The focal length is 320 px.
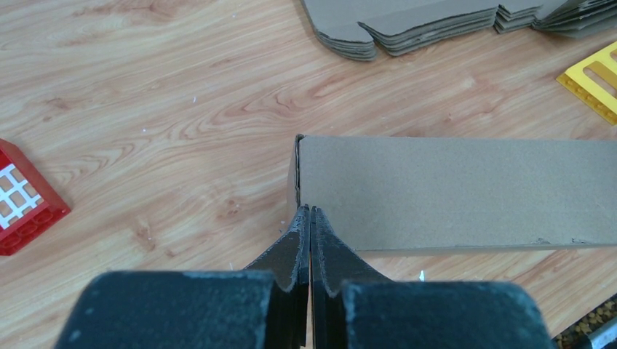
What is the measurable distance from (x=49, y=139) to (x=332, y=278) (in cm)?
39.2

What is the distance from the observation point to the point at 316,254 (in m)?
0.092

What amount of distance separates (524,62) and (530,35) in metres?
0.050

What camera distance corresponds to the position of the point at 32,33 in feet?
1.187

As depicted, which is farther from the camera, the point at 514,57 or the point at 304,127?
the point at 514,57

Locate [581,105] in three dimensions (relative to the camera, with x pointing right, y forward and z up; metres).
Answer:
(0.357, 0.414, 0.097)

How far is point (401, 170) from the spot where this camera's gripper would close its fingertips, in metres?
0.053

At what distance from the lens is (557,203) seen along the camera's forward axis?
163 millimetres

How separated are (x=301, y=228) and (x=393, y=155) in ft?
0.256

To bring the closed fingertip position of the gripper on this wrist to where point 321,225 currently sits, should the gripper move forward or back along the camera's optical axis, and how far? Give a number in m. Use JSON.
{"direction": "back", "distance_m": 0.032}

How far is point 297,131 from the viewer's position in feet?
1.190

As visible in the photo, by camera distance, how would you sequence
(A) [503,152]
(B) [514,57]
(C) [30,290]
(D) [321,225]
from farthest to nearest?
(B) [514,57]
(C) [30,290]
(A) [503,152]
(D) [321,225]

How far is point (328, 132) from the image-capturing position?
36.6cm

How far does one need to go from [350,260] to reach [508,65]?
453 mm

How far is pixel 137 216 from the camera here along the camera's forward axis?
1.047ft

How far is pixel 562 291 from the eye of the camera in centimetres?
34.3

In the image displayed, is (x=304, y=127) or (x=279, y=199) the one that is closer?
(x=279, y=199)

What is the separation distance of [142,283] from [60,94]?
0.422m

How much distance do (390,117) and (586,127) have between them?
0.264m

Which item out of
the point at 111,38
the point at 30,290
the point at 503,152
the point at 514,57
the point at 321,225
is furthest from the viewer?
the point at 514,57

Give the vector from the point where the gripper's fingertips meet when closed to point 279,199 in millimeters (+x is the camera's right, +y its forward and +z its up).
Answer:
(-36, 190, -6)

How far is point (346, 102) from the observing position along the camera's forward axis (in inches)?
14.95

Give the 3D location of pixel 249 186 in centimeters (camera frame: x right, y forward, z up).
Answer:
(-6.9, 34.0, -1.0)

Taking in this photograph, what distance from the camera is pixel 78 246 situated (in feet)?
1.003

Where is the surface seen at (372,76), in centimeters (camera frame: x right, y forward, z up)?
(7.3, 39.3, 12.6)

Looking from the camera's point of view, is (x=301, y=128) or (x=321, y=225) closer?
(x=321, y=225)

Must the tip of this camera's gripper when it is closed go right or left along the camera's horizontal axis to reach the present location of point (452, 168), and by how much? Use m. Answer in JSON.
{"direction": "right", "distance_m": 0.075}
